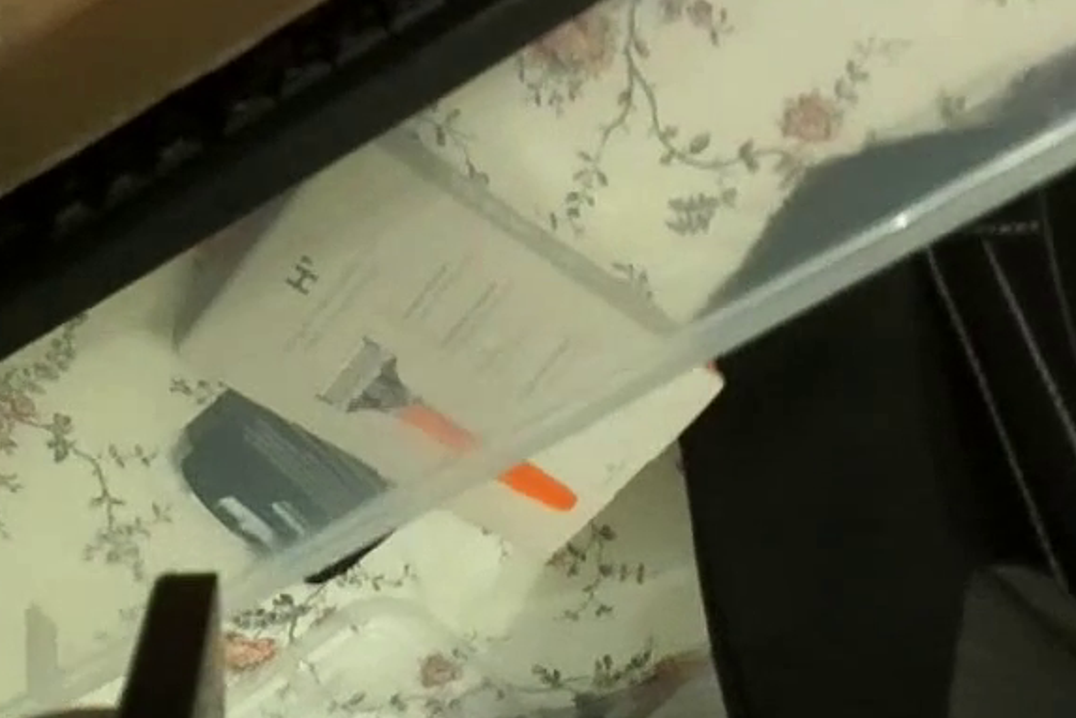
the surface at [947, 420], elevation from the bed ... 11.4cm
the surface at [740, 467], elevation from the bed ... 9.1cm
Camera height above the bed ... 51.0cm
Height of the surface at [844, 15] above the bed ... 0.0cm
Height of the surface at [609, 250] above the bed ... 0.0cm
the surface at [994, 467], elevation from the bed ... 13.6cm
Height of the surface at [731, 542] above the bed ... 12.0cm
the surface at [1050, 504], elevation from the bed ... 16.2cm
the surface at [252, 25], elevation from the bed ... 8.8cm
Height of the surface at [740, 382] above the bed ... 5.2cm
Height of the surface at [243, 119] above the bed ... 11.5cm
